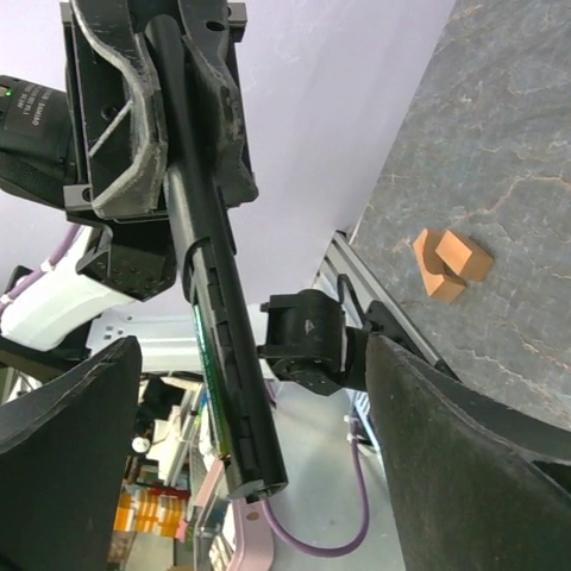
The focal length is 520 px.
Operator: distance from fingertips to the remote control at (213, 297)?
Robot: Approx. 28 millimeters
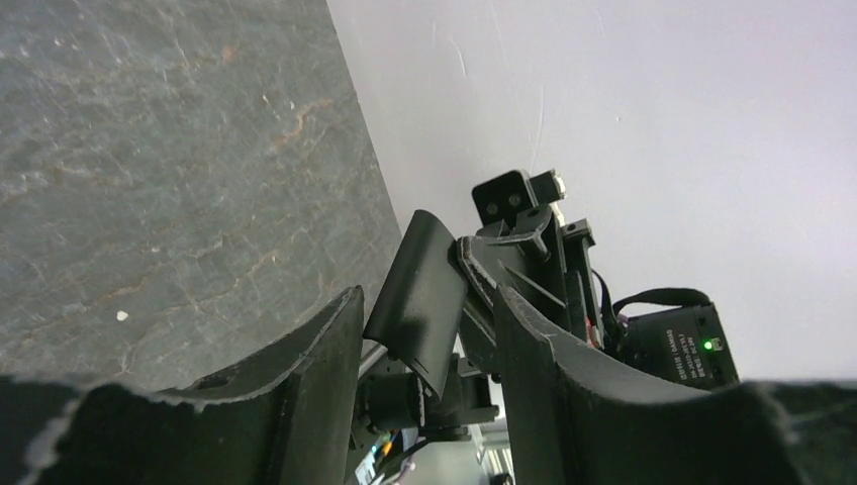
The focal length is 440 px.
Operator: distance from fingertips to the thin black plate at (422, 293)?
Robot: Approx. 3 millimeters
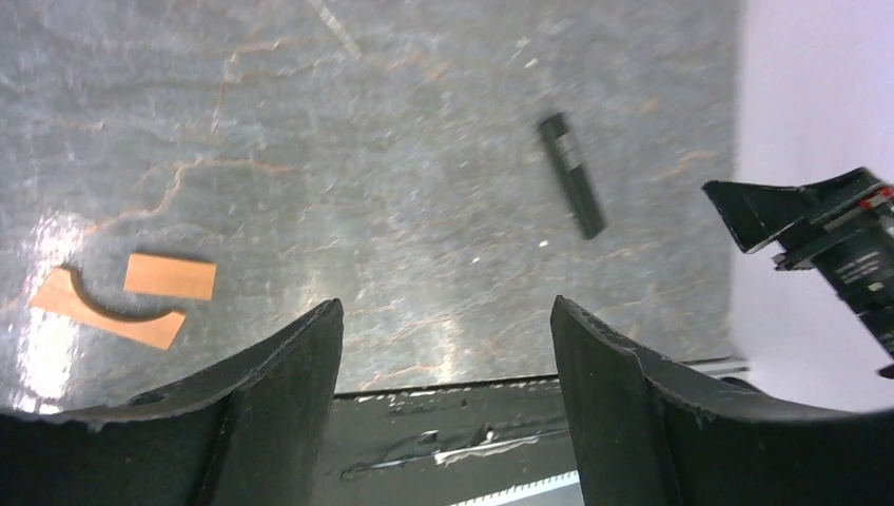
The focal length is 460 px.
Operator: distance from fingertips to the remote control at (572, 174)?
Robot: Approx. 436 millimeters
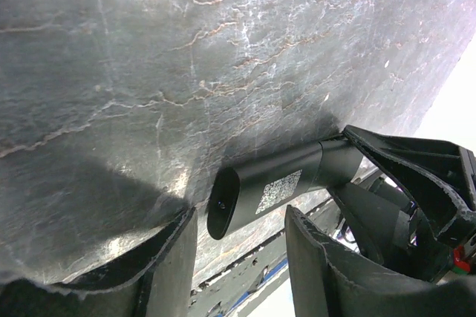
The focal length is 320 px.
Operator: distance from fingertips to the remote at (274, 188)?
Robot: Approx. 31 millimeters
